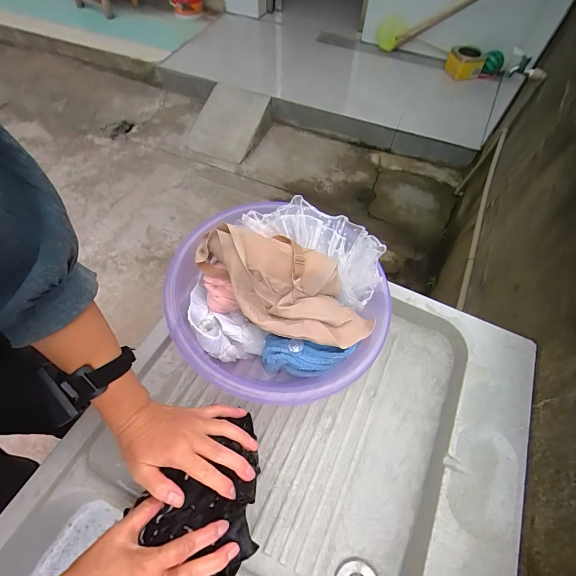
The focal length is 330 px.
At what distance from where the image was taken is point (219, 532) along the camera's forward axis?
1.119 feet

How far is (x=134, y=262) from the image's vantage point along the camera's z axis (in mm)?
1484

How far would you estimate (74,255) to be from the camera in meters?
0.308

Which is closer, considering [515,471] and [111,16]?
[515,471]

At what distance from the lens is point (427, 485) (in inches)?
18.31

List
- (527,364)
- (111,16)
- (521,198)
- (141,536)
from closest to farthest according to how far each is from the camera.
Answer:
(141,536), (527,364), (521,198), (111,16)

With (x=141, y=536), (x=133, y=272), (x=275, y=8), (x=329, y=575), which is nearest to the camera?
(x=141, y=536)

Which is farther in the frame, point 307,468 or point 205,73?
point 205,73

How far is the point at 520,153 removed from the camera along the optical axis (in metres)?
1.130

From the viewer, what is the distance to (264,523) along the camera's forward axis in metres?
0.427

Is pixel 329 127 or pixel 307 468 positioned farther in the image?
pixel 329 127

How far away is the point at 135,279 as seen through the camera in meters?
1.460

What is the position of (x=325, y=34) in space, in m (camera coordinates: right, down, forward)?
(0.189, -1.277, 1.648)

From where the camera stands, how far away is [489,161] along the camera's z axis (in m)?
1.482

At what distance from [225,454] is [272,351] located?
151 millimetres

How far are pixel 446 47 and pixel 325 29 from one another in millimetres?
812

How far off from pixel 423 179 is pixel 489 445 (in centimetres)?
158.2

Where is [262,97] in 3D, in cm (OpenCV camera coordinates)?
(-13.0, -97.3, 166.7)

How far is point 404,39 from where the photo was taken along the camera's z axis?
177.8 centimetres

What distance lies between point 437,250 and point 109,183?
67.49 inches

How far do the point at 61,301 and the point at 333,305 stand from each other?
326 mm

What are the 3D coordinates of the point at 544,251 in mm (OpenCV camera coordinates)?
(530, -76, 674)

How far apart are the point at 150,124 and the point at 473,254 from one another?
176.5cm
